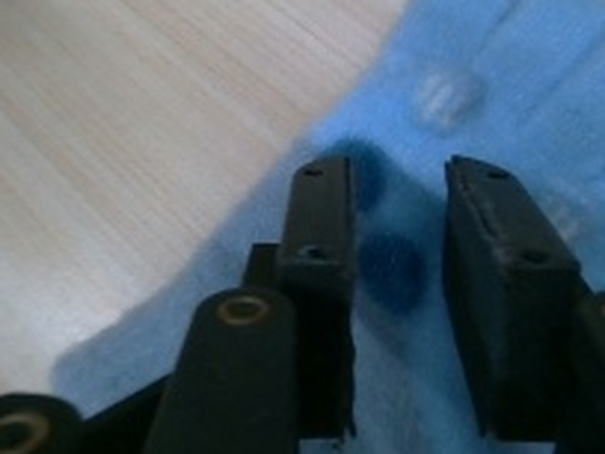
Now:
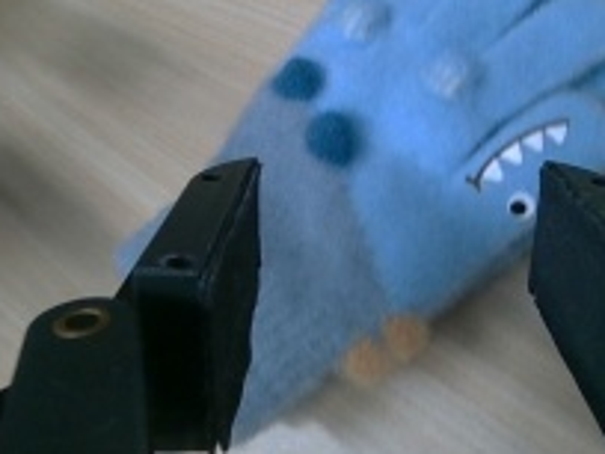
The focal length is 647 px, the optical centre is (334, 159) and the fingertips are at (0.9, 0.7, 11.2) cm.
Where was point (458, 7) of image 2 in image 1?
[575, 111]
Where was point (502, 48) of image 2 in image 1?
out of view
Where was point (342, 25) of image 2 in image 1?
[422, 99]
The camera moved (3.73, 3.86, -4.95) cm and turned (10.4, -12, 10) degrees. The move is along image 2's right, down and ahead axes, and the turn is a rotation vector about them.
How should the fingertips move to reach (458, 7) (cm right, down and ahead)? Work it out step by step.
In image 1: (575, 111)
Lens distortion: small
With the camera's turn undone = (575, 111) rotated by (-10.4, 12, -10) degrees = (740, 171)
Disparity in x = 740 - 458 = 282 px
Pixels from centre = 740 - 334 = 406 px
Depth = (focal length * move right - pixels from centre * move ahead) / disparity = (647 * 3.73 - 406 * (-4.95)) / 282 = (2413.31 - (-2009.7)) / 282 = 4423.01 / 282 = 15.7 cm
Right of the camera = (x - centre x) * depth / focal length = (458 - 334) * 15.7 / 647 = 3.0 cm
Down from the camera = (y - centre y) * depth / focal length = (7 - 159) * 15.7 / 647 = -3.7 cm
Offset = (right, down, depth) - fingertips = (3.0, -3.7, 15.7) - (0.9, 0.7, 11.2) = (2.1, -4.4, 4.5) cm
Between the fingers? no
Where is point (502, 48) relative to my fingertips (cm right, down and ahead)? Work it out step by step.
In image 1: out of view, so can't triangulate
Estimated depth: about 15.1 cm
Right of the camera = (x - centre x) * depth / focal length = (502 - 334) * 15.1 / 647 = 3.9 cm
Down from the camera = (y - centre y) * depth / focal length = (48 - 159) * 15.1 / 647 = -2.6 cm
Offset = (right, down, depth) - fingertips = (3.9, -2.6, 15.1) - (0.9, 0.7, 11.2) = (3.0, -3.3, 3.9) cm
Between the fingers? no
